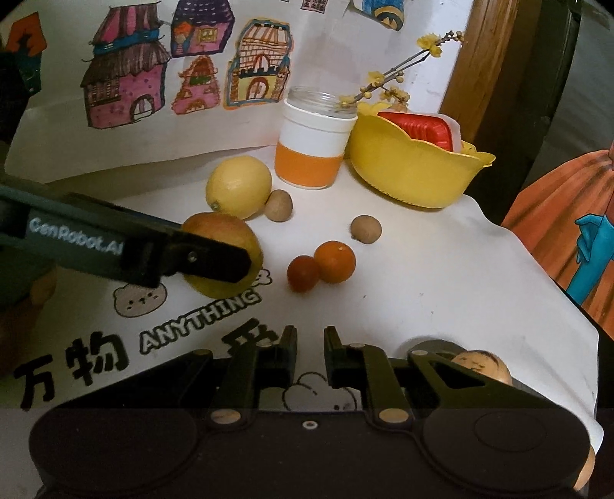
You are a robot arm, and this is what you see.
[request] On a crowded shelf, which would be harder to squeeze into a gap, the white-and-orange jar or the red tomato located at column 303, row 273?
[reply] the white-and-orange jar
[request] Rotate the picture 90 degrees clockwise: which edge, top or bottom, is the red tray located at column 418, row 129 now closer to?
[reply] bottom
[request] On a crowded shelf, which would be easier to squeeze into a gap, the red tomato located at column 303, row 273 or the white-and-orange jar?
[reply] the red tomato
